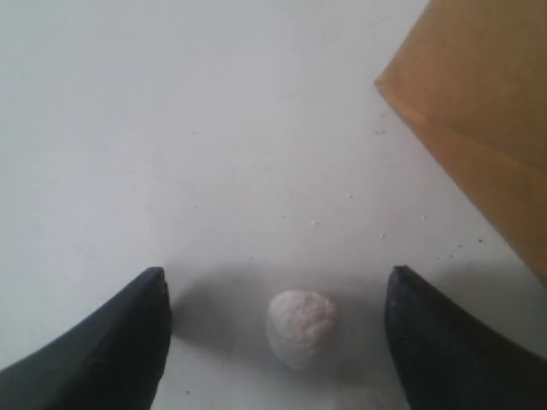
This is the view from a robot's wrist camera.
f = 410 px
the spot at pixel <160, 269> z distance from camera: 4.5 in
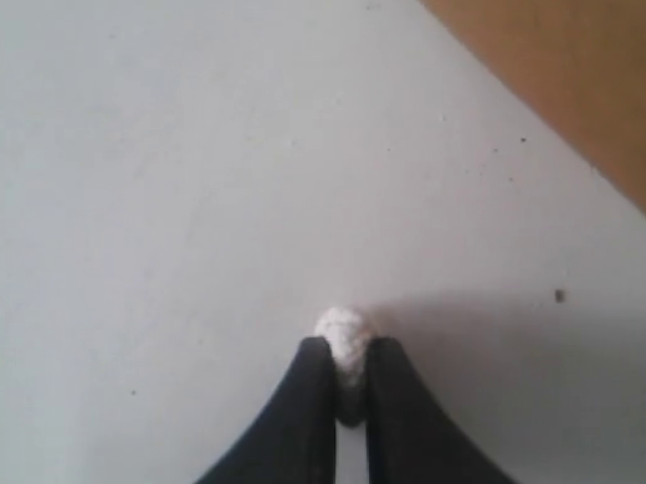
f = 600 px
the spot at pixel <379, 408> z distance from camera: 3.5 in
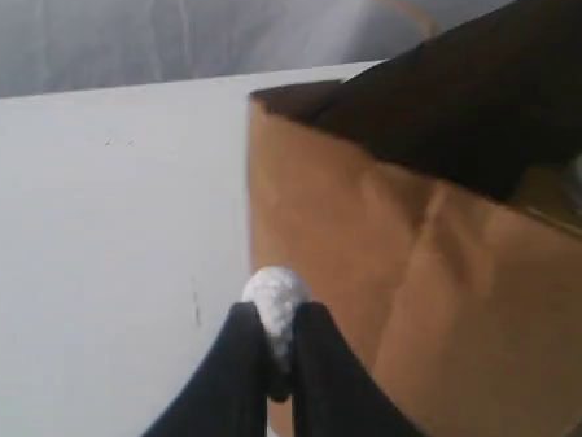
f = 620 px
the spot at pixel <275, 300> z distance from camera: 4.6 in
